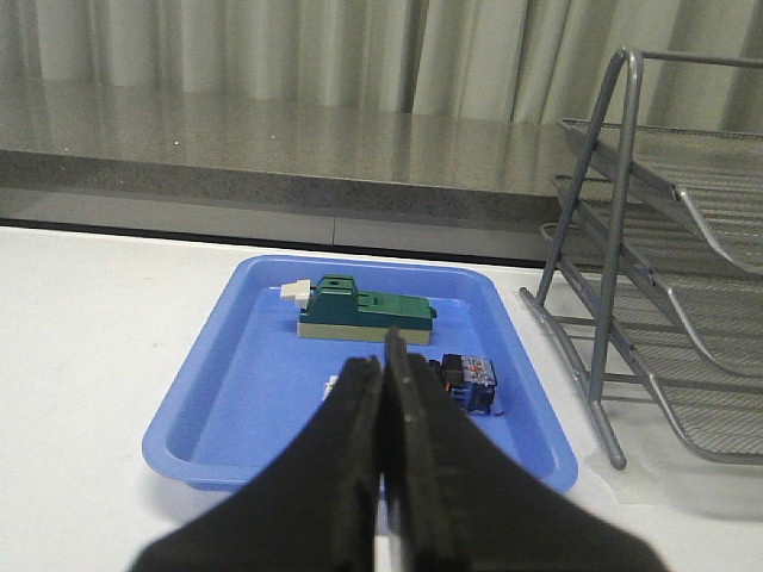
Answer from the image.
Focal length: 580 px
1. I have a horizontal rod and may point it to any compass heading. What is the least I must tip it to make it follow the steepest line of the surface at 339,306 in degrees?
87
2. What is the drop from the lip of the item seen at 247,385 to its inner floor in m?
0.030
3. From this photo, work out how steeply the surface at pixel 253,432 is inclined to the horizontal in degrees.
1
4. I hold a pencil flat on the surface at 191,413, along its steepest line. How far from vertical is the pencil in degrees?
27
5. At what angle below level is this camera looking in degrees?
25
